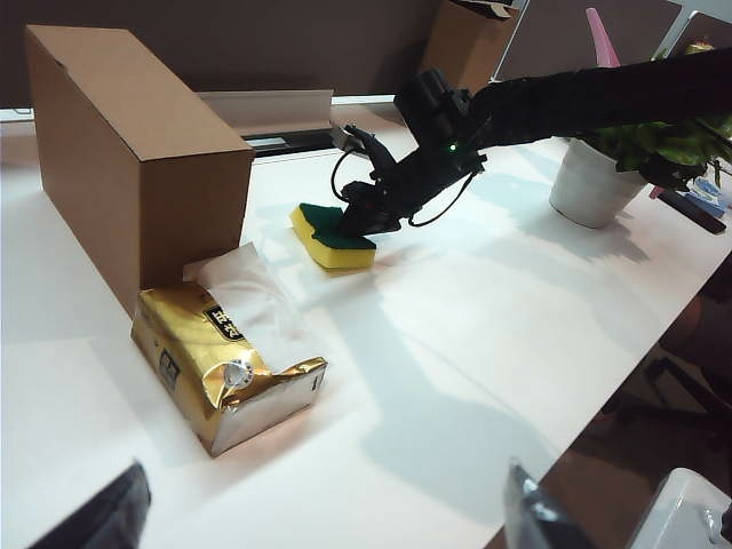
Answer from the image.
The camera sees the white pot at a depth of 89 cm.
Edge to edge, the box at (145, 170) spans 26 cm.
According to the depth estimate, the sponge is 60 cm from the camera.
